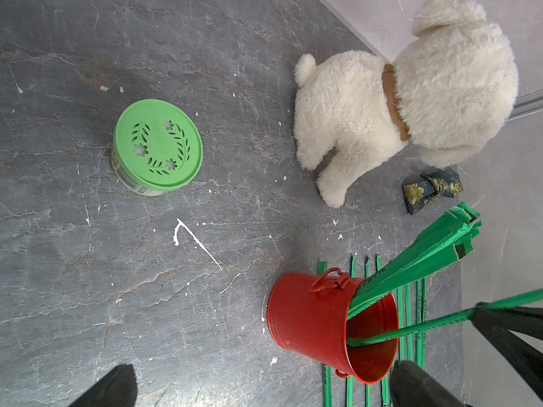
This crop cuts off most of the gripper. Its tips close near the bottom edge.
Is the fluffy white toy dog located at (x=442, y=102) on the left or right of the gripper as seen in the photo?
right
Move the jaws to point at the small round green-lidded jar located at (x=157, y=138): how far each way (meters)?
0.085 left, 0.052 up
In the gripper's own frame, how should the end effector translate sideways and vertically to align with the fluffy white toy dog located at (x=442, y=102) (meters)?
0.176 right, 0.073 up
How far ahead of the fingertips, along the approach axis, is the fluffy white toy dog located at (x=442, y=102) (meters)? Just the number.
0.228
